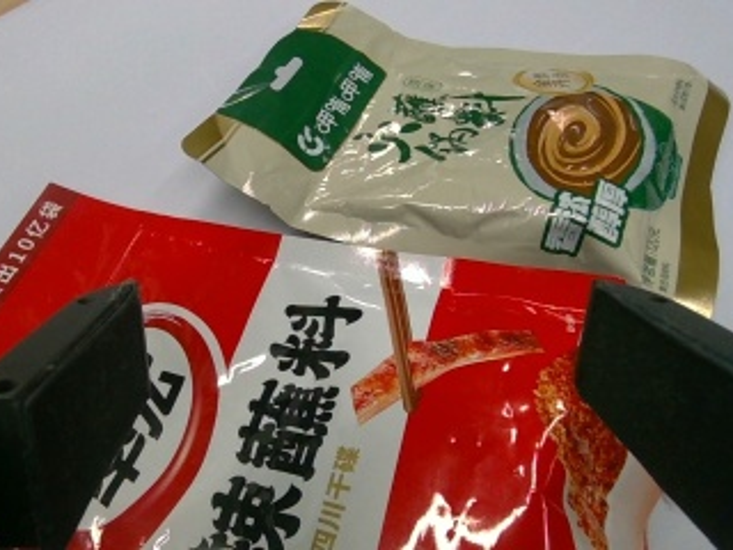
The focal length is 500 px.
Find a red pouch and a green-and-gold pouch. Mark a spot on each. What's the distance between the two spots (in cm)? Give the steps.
Red pouch: pixel (337, 379), depth ≈ 14.0 cm
Green-and-gold pouch: pixel (486, 147), depth ≈ 17.6 cm
Offset in the image plane ≈ 9.3 cm
Depth offset = 17.6 - 14.0 = 3.6 cm
Straight-line distance = sqrt(offset in the image plane^2 + depth offset^2) = sqrt(9.3^2 + 3.6^2) = 10.0 cm
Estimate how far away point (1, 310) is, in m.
0.173
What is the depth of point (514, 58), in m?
0.218
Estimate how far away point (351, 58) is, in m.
0.225
